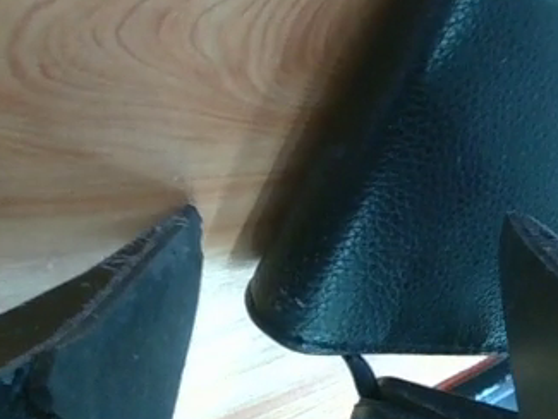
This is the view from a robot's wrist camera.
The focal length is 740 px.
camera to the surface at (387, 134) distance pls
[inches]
Roughly 5.8in

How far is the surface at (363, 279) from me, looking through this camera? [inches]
Roughly 6.6in

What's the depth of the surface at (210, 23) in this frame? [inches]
Roughly 4.9in

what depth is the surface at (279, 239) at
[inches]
Roughly 6.6in

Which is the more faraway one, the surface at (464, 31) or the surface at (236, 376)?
The surface at (236, 376)

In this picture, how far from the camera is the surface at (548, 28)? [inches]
Roughly 6.1in

